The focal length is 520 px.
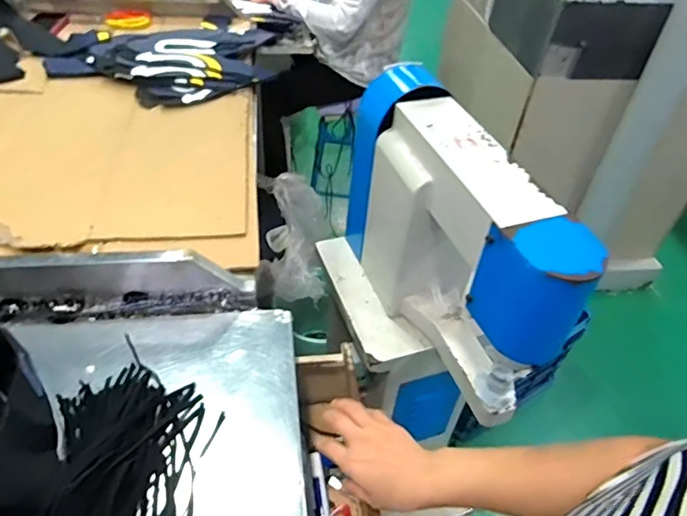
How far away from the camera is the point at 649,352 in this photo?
208.6cm

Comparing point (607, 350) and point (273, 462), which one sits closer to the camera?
point (273, 462)

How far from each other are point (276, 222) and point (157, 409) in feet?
3.02

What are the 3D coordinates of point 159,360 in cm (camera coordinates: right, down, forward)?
(-22.6, 12.6, 64.5)

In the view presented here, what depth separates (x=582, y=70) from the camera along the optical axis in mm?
1340

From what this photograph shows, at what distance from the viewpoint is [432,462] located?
19.97 inches

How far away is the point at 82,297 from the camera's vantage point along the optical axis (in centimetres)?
69.6

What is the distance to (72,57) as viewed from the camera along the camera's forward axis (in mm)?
1115

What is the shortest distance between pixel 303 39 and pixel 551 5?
2.218 feet

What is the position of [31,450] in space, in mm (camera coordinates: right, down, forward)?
(-297, 182, 498)

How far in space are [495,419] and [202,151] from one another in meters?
0.65

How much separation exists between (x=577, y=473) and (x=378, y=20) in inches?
56.66

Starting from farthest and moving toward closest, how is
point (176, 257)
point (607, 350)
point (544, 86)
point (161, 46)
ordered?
point (607, 350) > point (544, 86) > point (161, 46) > point (176, 257)

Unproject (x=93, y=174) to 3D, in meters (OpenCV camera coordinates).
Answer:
(-0.418, -0.139, 0.876)

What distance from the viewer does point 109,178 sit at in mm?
872

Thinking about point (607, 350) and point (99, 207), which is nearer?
point (99, 207)

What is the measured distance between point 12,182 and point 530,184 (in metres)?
0.80

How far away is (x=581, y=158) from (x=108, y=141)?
4.085ft

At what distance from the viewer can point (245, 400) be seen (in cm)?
61.7

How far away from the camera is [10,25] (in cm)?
118.0

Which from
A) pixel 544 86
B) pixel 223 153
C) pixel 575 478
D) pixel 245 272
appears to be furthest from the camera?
pixel 544 86

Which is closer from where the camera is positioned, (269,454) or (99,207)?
(269,454)

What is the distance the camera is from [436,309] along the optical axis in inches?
33.18
